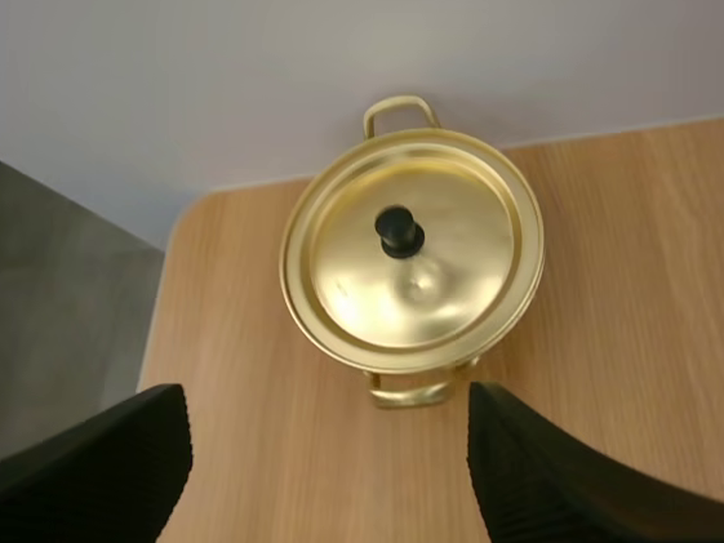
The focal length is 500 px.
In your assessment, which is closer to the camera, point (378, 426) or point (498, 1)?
point (498, 1)

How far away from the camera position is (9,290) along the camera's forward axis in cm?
175.7

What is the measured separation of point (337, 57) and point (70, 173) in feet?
1.013

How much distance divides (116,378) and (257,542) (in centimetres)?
125.2

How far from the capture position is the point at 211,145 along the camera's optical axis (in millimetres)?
433

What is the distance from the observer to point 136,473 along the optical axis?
9.5 cm

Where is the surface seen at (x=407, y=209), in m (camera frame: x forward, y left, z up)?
(0.301, -0.027, 0.037)

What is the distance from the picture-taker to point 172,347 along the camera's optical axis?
0.445 meters

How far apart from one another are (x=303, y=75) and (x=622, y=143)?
0.241 metres

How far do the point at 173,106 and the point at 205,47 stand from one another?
0.074 metres

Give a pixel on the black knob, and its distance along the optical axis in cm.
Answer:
(399,230), 29.5 cm

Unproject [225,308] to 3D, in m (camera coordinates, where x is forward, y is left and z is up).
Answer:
(0.442, 0.119, -0.033)

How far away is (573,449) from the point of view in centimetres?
7.8

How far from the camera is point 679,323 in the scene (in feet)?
1.023

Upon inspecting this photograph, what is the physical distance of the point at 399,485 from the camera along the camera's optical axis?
1.097 feet

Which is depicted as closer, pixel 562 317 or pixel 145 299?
pixel 562 317

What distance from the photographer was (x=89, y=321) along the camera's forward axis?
61.46 inches
